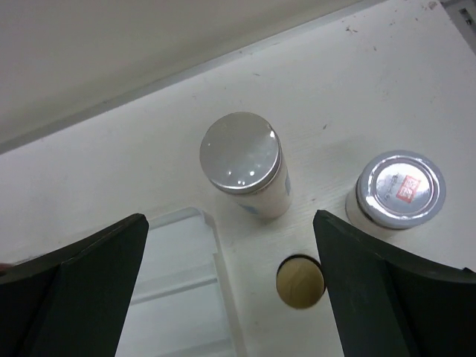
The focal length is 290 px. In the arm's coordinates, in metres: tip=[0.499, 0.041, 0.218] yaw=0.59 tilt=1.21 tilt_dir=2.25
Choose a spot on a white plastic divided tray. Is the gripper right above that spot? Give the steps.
White plastic divided tray: at (177, 317)
Going straight down, the gripper lands at: (276, 251)
Offset right in the image ≈ -0.115 m
Offset up in the image ≈ -0.069 m
Image right, in the arm's axes = (cos(yaw), sin(yaw)) = (cos(0.59), sin(0.59)) = (0.831, 0.556)
Image up, in the arm's axes = (-sin(yaw), cos(yaw)) = (-0.556, 0.831)
Move = offset right × image right + offset up × image up = -0.115 × (0.831, 0.556) + (-0.069) × (-0.556, 0.831) = (-0.057, -0.121) m
Goal = tip + move = (0.499, 0.041) + (-0.057, -0.121) = (0.442, -0.080) m
Length of the move = √((-0.057)² + (-0.121)²) = 0.134 m
Lined up (within 0.02 m)? 0.134 ≥ 0.02, so no
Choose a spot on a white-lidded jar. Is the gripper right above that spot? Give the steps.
White-lidded jar: at (399, 193)
Going straight down, the gripper lands at: (276, 251)
Offset right in the image ≈ 0.108 m
Offset up in the image ≈ 0.032 m
Image right, in the arm's axes = (cos(yaw), sin(yaw)) = (cos(0.59), sin(0.59)) = (0.831, 0.556)
Image up, in the arm's axes = (-sin(yaw), cos(yaw)) = (-0.556, 0.831)
Move = offset right × image right + offset up × image up = 0.108 × (0.831, 0.556) + 0.032 × (-0.556, 0.831) = (0.072, 0.087) m
Goal = tip + move = (0.499, 0.041) + (0.072, 0.087) = (0.571, 0.128) m
Length of the move = √(0.072² + 0.087²) = 0.113 m
Lined up (within 0.02 m)? 0.113 ≥ 0.02, so no
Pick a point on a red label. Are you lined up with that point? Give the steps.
Red label: at (410, 184)
Going straight down, the gripper lands at: (276, 251)
Offset right in the image ≈ 0.117 m
Offset up in the image ≈ 0.038 m
Image right, in the arm's axes = (cos(yaw), sin(yaw)) = (cos(0.59), sin(0.59)) = (0.831, 0.556)
Image up, in the arm's axes = (-sin(yaw), cos(yaw)) = (-0.556, 0.831)
Move = offset right × image right + offset up × image up = 0.117 × (0.831, 0.556) + 0.038 × (-0.556, 0.831) = (0.076, 0.097) m
Goal = tip + move = (0.499, 0.041) + (0.076, 0.097) = (0.575, 0.138) m
Length of the move = √(0.076² + 0.097²) = 0.123 m
Lined up (within 0.02 m)? 0.123 ≥ 0.02, so no
